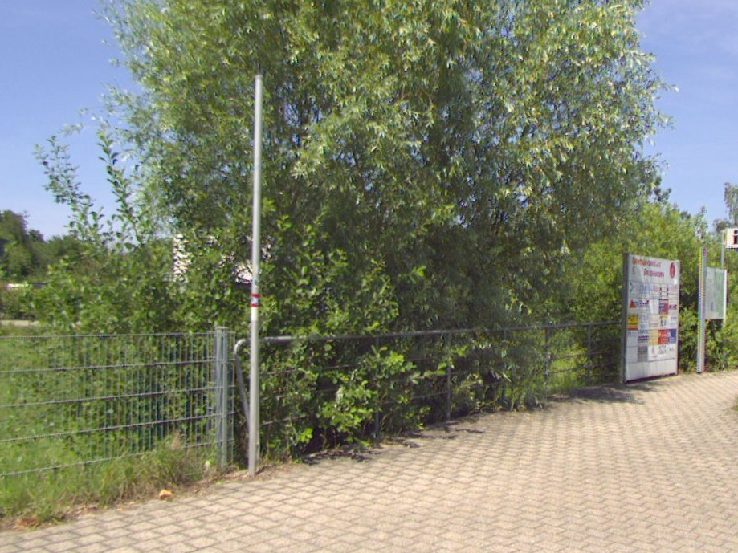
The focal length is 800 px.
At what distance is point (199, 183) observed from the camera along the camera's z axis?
27.6 feet

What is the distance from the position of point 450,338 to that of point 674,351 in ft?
22.9

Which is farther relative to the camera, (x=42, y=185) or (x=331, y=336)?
(x=42, y=185)

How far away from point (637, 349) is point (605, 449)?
616cm

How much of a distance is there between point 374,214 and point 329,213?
580 mm

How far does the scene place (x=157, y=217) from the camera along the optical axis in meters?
7.89

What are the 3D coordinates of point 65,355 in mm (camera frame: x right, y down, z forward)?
(-2765, 695, 7376)

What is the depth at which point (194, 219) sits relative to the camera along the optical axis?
314 inches

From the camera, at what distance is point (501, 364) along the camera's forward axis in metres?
10.1

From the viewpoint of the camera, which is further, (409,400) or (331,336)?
(409,400)

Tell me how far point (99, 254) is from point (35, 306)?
118 centimetres

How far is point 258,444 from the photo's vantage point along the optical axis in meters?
7.47

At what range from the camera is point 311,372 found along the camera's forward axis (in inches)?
261

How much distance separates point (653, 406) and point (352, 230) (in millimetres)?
4585

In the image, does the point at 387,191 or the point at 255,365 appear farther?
the point at 387,191

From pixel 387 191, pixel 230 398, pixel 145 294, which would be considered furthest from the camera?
pixel 387 191

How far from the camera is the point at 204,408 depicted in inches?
264

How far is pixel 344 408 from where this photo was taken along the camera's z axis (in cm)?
718

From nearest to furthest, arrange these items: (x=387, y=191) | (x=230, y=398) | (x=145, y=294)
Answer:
1. (x=230, y=398)
2. (x=145, y=294)
3. (x=387, y=191)

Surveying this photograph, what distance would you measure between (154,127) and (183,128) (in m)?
0.32

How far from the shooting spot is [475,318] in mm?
9892

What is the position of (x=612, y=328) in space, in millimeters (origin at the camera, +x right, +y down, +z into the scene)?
(4704, 967, 15151)

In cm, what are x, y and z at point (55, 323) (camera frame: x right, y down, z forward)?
(-296, 44, 766)
